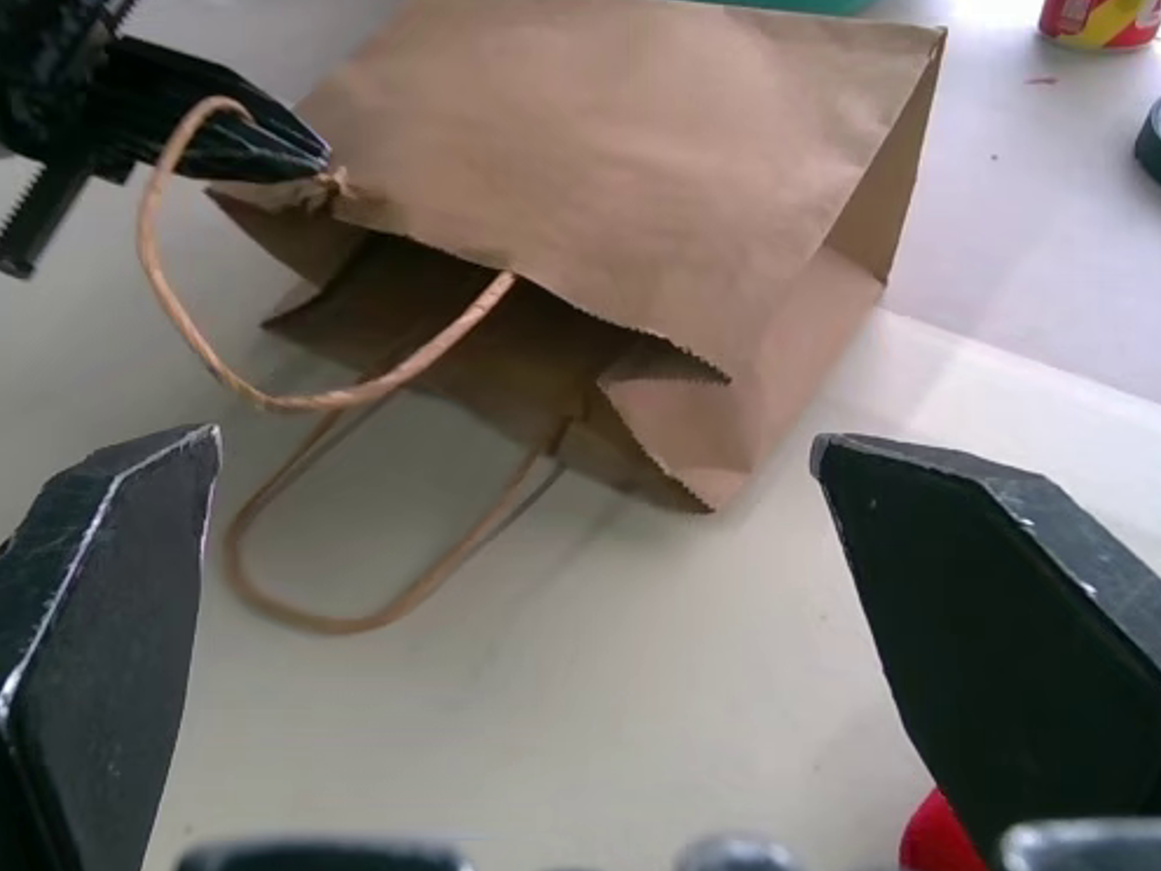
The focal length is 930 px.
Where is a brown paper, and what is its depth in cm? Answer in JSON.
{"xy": [687, 172], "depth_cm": 28.3}
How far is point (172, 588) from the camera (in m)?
0.086
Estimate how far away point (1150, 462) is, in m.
0.277
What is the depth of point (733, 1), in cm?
44.7
